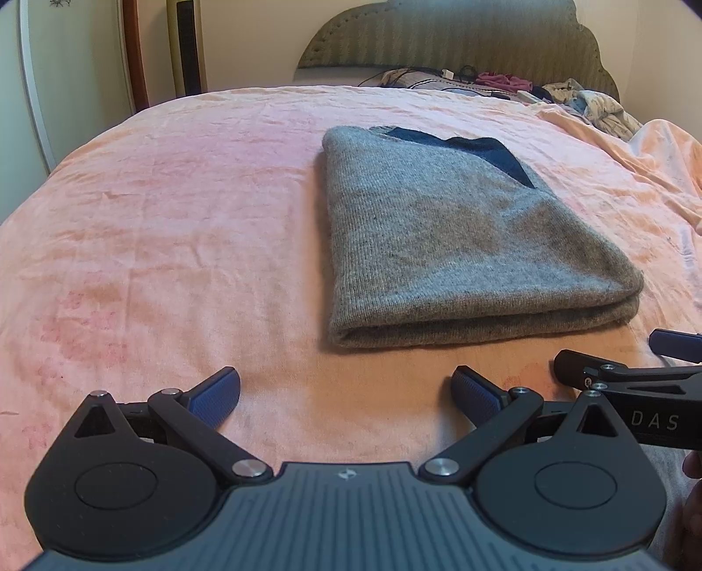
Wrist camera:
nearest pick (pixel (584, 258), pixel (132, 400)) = pixel (132, 400)
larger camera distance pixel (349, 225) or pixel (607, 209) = pixel (607, 209)
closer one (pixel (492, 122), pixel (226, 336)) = pixel (226, 336)
